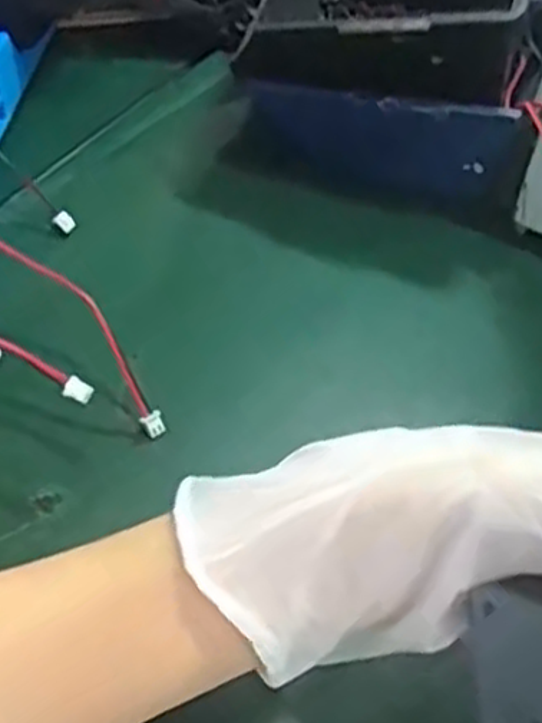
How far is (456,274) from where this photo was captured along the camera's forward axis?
0.440m

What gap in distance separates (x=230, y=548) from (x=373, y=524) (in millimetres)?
36

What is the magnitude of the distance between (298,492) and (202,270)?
8.00 inches

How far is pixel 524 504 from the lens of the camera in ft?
0.720

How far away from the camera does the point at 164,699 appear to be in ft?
0.841

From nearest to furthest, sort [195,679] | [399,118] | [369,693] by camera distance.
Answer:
[195,679], [369,693], [399,118]

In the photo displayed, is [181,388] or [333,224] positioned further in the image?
[333,224]

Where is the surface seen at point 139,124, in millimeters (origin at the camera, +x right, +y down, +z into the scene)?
(-67, -121, 502)

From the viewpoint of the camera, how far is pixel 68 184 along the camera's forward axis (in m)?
0.462

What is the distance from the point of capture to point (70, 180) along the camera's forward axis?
1.527 ft

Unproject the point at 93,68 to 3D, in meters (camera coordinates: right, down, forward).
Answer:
(-0.095, -0.158, 0.534)

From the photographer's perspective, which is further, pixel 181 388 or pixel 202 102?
pixel 202 102

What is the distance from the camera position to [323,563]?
23.4cm

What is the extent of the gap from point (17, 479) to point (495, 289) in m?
0.223

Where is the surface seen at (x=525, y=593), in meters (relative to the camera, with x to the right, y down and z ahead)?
(0.063, 0.057, 0.233)

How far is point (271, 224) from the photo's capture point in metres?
0.452

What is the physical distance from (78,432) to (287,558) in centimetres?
15.3

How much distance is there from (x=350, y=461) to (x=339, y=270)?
0.686ft

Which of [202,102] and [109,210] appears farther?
[202,102]

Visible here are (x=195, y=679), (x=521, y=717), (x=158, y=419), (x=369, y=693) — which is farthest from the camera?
(x=158, y=419)

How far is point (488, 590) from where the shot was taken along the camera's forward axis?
233 millimetres

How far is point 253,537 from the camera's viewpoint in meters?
0.234

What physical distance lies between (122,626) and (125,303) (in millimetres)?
185
